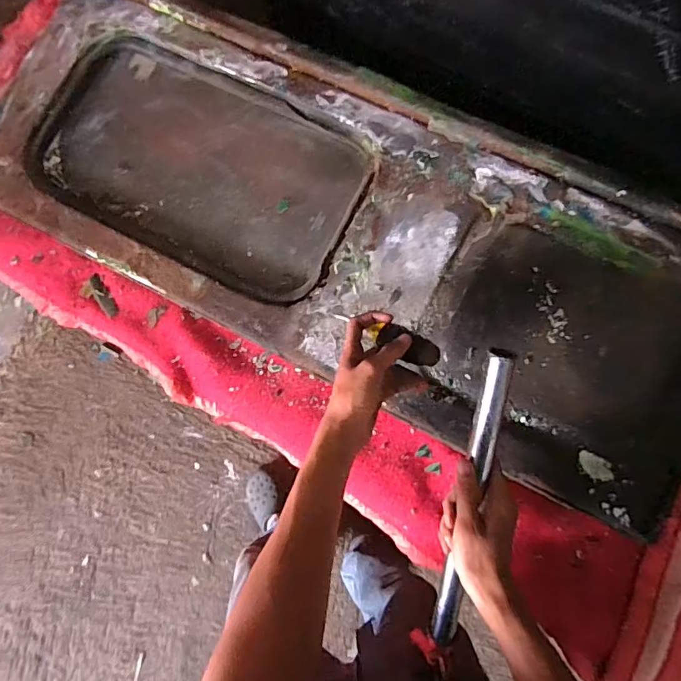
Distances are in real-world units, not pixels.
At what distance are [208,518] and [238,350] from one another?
784 mm

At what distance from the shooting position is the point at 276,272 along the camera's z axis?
649 mm

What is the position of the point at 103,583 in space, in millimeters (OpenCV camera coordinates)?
(-601, 611, 1274)

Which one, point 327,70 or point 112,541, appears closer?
point 327,70

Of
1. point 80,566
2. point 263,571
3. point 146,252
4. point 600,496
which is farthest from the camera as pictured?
point 80,566

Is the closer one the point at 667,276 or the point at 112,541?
the point at 667,276

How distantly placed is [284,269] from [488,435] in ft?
1.080

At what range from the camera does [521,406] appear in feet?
1.977

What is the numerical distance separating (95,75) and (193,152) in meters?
0.187

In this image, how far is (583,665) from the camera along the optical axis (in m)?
0.606

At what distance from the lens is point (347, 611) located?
1264 millimetres

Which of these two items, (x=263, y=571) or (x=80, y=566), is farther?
(x=80, y=566)

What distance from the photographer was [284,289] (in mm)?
644

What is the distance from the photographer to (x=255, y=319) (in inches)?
24.48

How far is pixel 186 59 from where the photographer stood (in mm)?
679

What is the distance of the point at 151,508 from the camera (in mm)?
1305

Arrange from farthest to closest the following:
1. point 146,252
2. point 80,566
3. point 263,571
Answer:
1. point 80,566
2. point 146,252
3. point 263,571

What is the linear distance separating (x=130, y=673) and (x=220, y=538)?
37.5 centimetres

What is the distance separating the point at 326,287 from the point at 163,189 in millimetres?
271

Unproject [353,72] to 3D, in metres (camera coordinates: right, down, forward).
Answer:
(0.017, -0.354, 0.642)

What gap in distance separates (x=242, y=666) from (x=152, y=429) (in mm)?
1064

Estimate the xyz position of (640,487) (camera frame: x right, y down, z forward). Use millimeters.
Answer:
(339, 165, 581)

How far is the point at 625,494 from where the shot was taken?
0.572 metres
